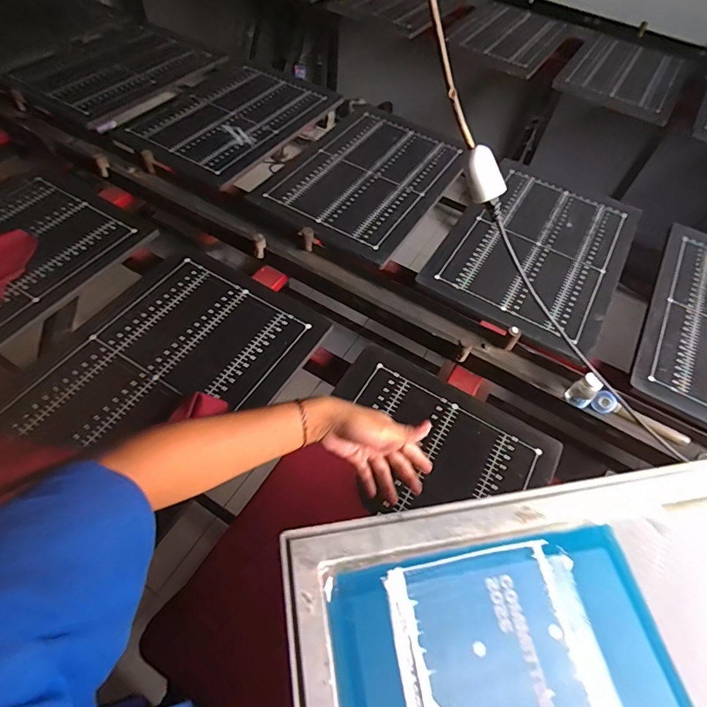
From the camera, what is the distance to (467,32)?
190.0 centimetres

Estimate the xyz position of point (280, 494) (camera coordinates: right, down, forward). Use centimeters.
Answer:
(-12.4, 23.7, 73.3)

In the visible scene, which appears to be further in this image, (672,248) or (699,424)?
(672,248)

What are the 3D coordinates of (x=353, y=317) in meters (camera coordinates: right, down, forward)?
(0.001, -0.168, 2.007)

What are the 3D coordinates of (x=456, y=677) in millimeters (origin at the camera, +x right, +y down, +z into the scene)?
(95, 301, 404)

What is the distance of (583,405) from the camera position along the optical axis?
0.831 metres

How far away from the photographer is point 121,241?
1.028 metres

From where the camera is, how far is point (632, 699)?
401 millimetres

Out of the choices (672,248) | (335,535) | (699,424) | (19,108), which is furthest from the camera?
(19,108)

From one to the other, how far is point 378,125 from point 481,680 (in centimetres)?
144.5

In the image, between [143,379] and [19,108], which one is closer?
[143,379]

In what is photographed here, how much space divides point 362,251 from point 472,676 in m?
0.837

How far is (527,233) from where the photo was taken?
112.8 cm

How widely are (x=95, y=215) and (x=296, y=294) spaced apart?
108.7cm

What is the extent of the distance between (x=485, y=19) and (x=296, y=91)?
116.5 cm

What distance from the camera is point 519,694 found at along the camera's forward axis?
0.399 metres

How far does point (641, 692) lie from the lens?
1.324ft

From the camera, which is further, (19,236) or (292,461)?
(19,236)

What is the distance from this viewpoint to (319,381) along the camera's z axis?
0.895 m

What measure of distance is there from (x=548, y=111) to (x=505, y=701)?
261.7 cm

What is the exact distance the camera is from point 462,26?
1.937 m

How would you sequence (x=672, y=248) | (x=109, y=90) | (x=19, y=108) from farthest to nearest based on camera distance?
(x=109, y=90) > (x=19, y=108) > (x=672, y=248)

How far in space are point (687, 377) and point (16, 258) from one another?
1.469 m
